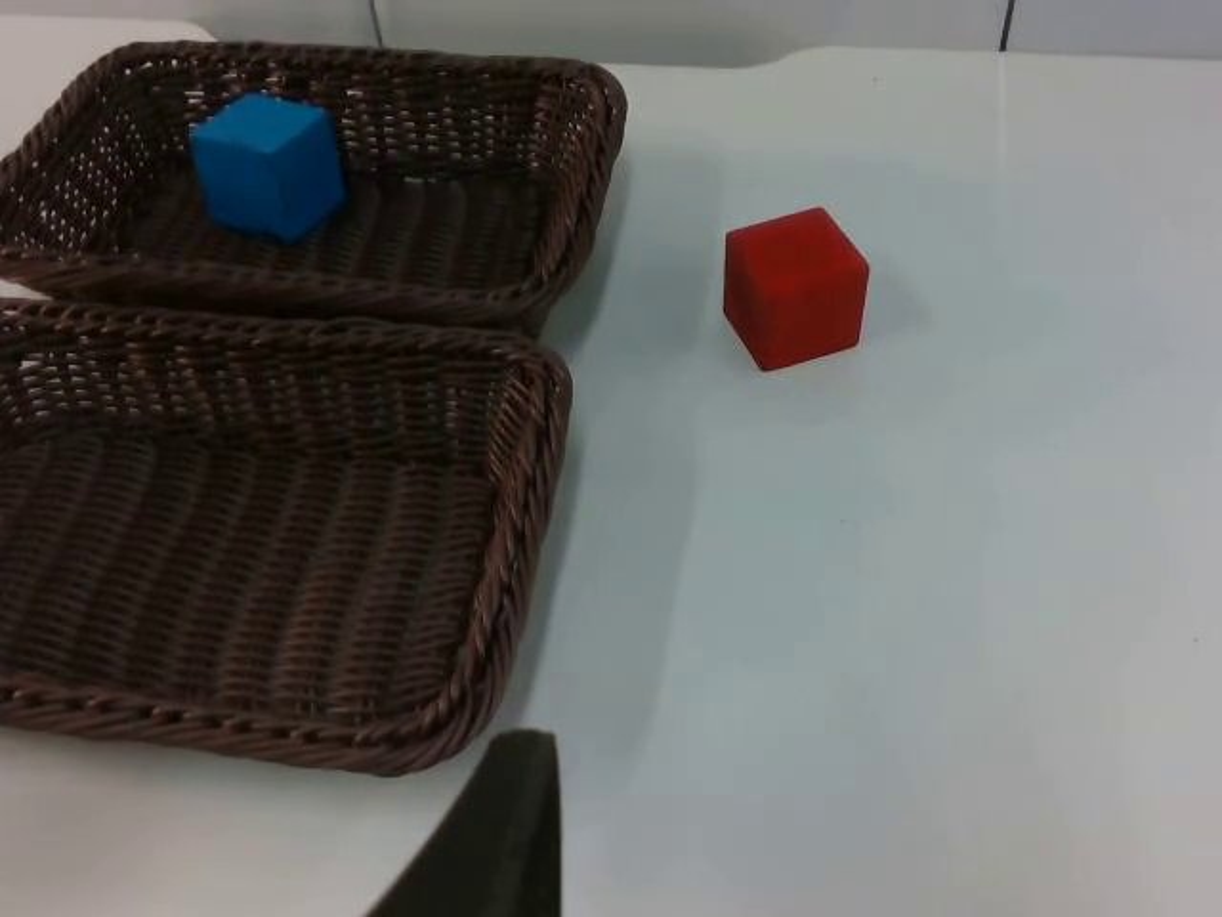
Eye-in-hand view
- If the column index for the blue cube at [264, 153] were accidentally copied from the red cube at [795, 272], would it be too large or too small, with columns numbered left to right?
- Too large
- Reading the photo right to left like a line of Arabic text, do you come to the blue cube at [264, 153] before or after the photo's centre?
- After
